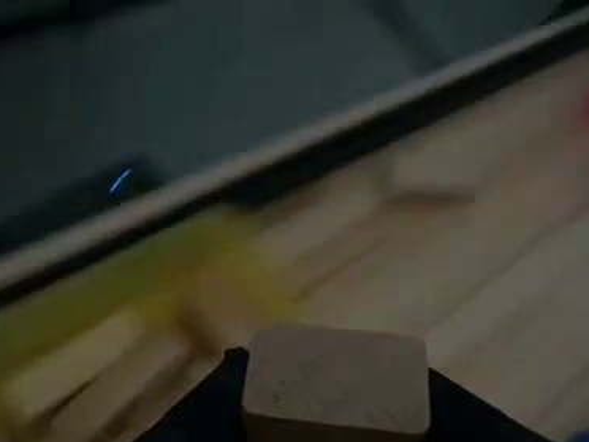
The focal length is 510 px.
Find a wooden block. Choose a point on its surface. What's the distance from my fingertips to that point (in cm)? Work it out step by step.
Where the fingertips would meet: at (323, 379), depth ≈ 11.0 cm
Wooden block: at (70, 366), depth ≈ 26.5 cm
Forward = object depth - fingertip depth = 26.5 - 11.0 = 15.5 cm
Right of the fingertips ≈ -11.7 cm
Down from the fingertips ≈ 2.1 cm
Straight-line distance = √(forward² + right² + down²) = √(15.5² + (-11.7)² + 2.1²) = 19.5 cm
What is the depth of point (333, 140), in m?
0.374
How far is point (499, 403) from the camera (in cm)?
34.6
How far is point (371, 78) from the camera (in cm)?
162.4
